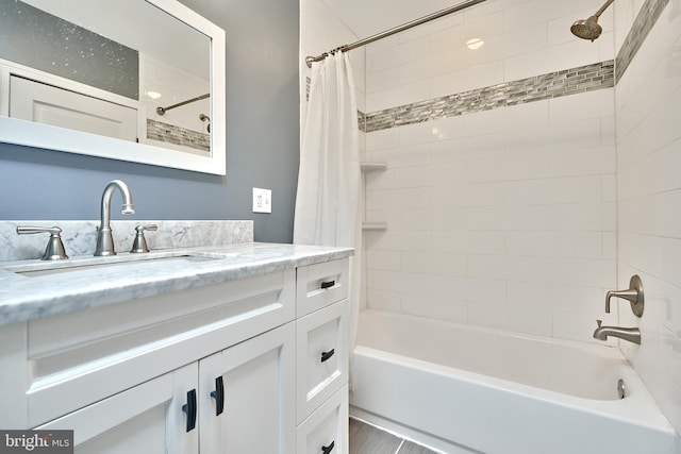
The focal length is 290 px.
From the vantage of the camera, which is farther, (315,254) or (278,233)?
(278,233)

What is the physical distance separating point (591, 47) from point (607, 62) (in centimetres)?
12

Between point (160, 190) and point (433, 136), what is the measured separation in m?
1.67

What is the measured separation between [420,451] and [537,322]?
3.22 feet

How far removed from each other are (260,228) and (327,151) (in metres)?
0.53

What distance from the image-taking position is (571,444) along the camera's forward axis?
1.02 m

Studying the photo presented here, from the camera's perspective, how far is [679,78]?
2.77 ft

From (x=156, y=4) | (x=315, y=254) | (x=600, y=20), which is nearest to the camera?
(x=315, y=254)

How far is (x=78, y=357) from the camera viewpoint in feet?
1.39

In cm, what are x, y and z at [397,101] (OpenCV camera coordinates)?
(42, -92, 211)

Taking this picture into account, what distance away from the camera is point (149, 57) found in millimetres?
1021

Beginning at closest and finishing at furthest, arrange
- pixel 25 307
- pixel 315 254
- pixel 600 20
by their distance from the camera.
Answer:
pixel 25 307, pixel 315 254, pixel 600 20

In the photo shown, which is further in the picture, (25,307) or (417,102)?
(417,102)

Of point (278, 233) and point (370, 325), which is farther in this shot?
point (370, 325)

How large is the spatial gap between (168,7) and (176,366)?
4.04ft

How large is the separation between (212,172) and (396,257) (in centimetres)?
141

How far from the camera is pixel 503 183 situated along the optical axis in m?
1.75

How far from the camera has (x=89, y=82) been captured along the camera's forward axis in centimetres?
88

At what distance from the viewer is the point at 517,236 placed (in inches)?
67.8

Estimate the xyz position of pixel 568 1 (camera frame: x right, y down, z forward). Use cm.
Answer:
(124, -123, 156)

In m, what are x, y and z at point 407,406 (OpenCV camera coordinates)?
(0.32, 0.86, 1.36)

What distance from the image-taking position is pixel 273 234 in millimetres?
1478

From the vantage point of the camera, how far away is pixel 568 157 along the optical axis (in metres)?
1.58
